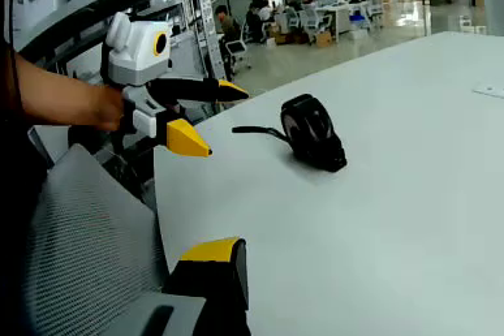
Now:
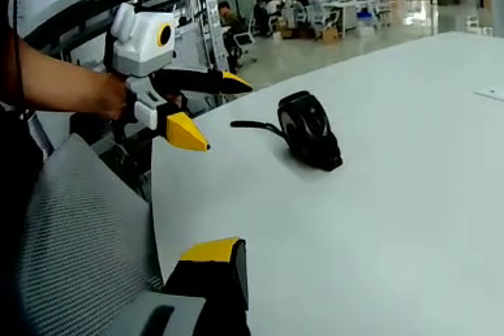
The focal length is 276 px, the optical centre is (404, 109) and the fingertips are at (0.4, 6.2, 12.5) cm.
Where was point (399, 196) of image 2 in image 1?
[403, 193]
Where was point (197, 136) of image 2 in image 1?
[198, 141]
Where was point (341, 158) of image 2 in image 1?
[345, 159]
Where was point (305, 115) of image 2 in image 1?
[309, 117]
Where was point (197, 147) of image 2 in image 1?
[199, 153]
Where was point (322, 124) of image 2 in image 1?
[326, 126]
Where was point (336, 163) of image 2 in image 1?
[341, 164]
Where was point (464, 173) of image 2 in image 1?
[467, 169]
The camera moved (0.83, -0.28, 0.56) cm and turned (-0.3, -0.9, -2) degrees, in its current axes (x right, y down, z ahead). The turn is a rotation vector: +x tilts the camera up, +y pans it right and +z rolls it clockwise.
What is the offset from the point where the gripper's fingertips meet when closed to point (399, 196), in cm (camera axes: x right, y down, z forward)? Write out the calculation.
Match in image 1: (403, 193)
Lens distortion: small
Without the rotation = (403, 193) rotated by (0.3, 0.9, 2) degrees = (404, 191)
Shift in x = 404 - 399 = 5 px, too small to triangulate
Estimated depth ~ 28.7 cm
Right of the camera ~ -0.5 cm
Down from the camera ~ 9.3 cm
Offset = (right, down, depth) - fingertips = (-0.5, 9.3, 28.7) - (0.4, 6.2, 12.5) = (-0.9, 3.1, 16.2) cm
Between the fingers? no
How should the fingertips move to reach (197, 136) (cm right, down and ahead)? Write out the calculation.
Match in image 1: (198, 141)
Lens distortion: too large to triangulate
Estimated depth ~ 18.9 cm
Right of the camera ~ -17.9 cm
Down from the camera ~ 2.3 cm
Offset = (right, down, depth) - fingertips = (-17.9, 2.3, 18.9) - (0.4, 6.2, 12.5) = (-18.3, -3.9, 6.4) cm
Between the fingers? no
